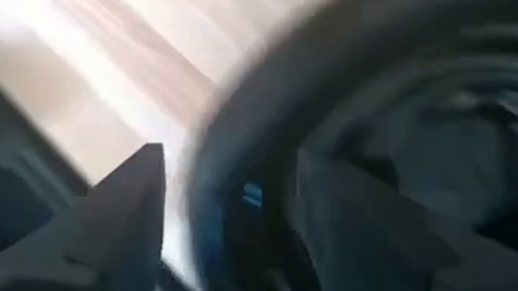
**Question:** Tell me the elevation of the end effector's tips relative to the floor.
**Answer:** I'd estimate 69 mm.

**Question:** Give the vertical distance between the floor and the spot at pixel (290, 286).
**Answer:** It's 21 mm up.

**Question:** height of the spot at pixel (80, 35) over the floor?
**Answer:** It's 0 mm up.

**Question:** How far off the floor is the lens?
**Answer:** The camera is at 161 mm.

